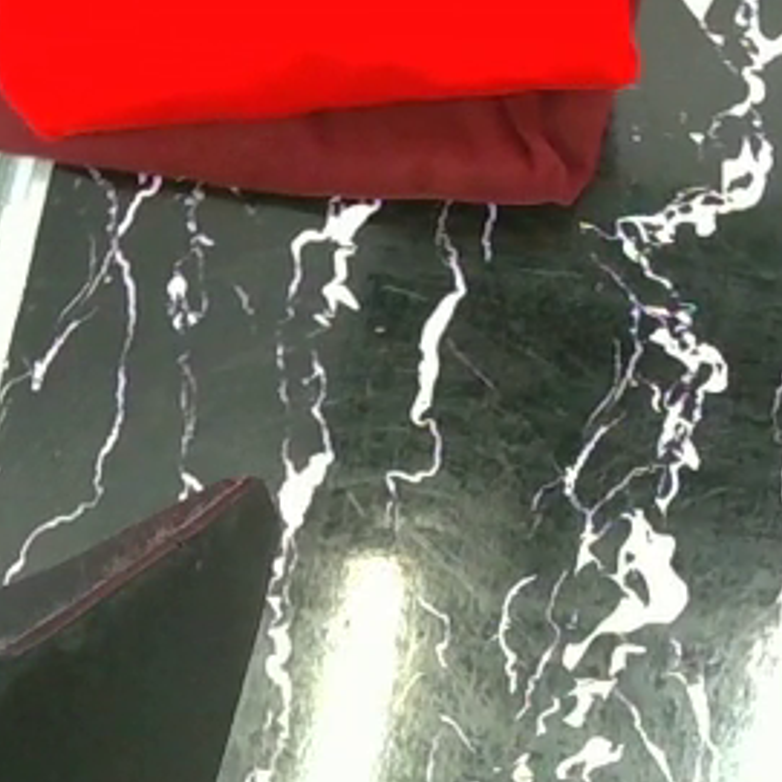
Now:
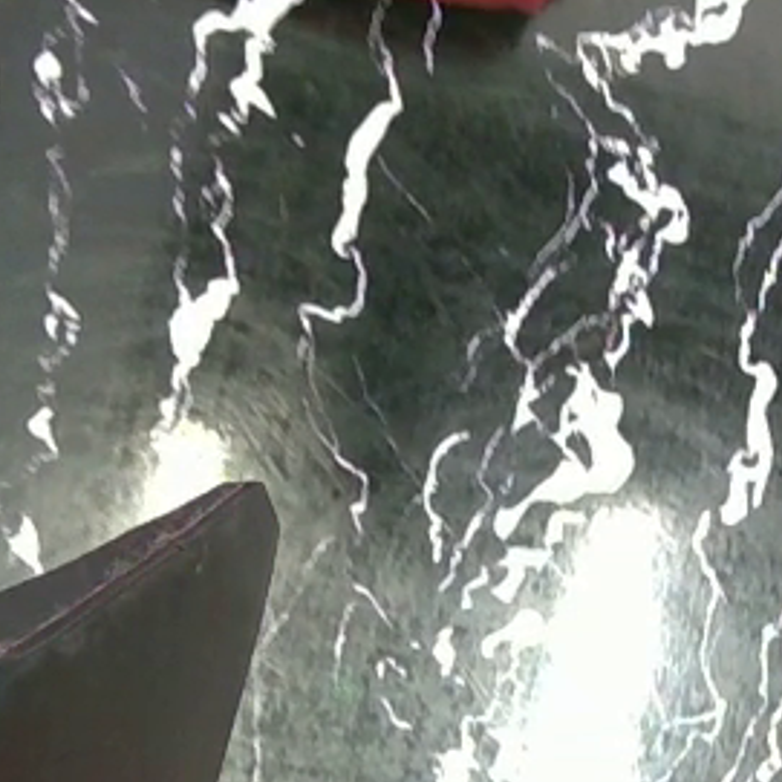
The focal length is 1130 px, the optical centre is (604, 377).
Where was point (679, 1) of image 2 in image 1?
[707, 179]
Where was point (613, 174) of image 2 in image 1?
[655, 337]
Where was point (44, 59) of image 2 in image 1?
[175, 281]
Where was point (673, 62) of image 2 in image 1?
[704, 231]
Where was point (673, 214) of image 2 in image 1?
[713, 368]
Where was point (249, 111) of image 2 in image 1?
[338, 307]
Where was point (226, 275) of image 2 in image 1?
[324, 449]
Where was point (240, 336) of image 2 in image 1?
[337, 500]
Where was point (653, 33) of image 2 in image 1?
[685, 209]
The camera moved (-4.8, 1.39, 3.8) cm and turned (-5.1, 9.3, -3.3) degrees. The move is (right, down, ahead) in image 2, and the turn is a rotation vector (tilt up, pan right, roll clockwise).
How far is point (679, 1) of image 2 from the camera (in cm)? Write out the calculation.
Same point in image 1: (707, 179)
Lens distortion: small
Without the rotation = (707, 179) rotated by (5.1, -9.3, 3.3) degrees = (538, 75)
Shift in x = 538 − 679 = -141 px
Pixels from centre = 538 − 604 = -66 px
Depth = (focal length × move right − pixels from centre × move ahead) / shift = (1130 × (-4.8) − (-66) × 3.8) / (-141) = (-5424 − (-250.8)) / (-141) = -5173.2 / (-141) = 36.7 cm
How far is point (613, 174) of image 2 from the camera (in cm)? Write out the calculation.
Same point in image 1: (655, 337)
Lens distortion: small
Without the rotation = (655, 337) rotated by (5.1, -9.3, 3.3) degrees = (476, 233)
Shift in x = 476 − 613 = -137 px
Pixels from centre = 476 − 604 = -128 px
Depth = (focal length × move right − pixels from centre × move ahead) / shift = (1130 × (-4.8) − (-128) × 3.8) / (-137) = (-5424 − (-486.4)) / (-137) = -4937.6 / (-137) = 36.0 cm
